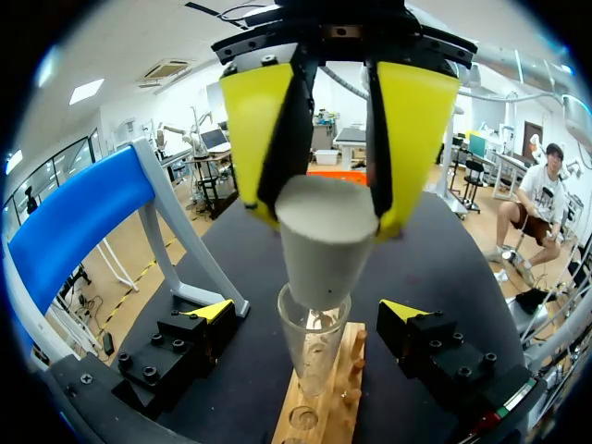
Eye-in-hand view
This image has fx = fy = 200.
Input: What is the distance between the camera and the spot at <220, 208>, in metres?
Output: 2.229 metres
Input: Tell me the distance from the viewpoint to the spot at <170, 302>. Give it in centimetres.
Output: 28.5 centimetres
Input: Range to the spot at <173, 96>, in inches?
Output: 136.8 inches
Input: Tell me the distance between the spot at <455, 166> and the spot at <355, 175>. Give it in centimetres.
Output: 267.3 centimetres
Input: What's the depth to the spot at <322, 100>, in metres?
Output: 4.079 metres
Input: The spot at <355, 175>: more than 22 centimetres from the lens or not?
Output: Yes
